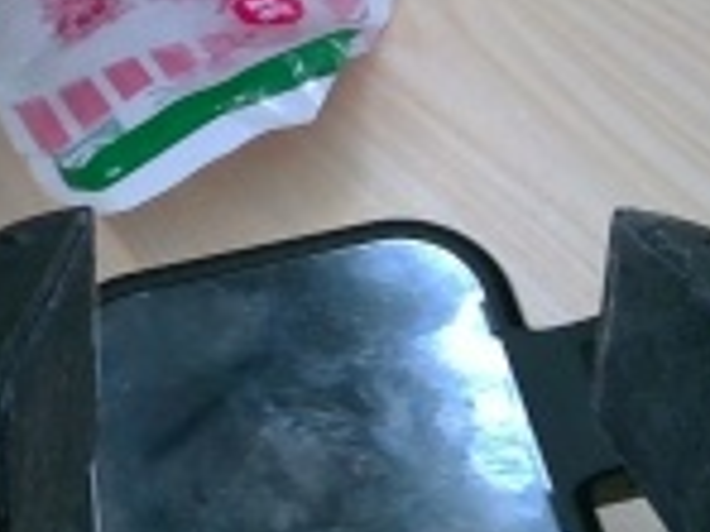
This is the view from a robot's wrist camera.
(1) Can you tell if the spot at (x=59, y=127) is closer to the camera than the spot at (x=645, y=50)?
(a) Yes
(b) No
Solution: (a) Yes
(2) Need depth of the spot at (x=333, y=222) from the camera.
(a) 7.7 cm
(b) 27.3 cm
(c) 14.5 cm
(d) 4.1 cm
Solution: (b) 27.3 cm
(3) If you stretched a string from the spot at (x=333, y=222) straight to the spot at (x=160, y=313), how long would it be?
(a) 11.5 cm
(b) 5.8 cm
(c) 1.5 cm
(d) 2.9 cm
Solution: (a) 11.5 cm
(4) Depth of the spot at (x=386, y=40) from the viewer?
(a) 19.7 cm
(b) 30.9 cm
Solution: (b) 30.9 cm
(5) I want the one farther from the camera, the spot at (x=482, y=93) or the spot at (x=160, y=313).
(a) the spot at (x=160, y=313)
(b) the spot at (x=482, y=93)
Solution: (b) the spot at (x=482, y=93)
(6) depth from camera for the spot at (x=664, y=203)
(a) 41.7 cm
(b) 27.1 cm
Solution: (b) 27.1 cm
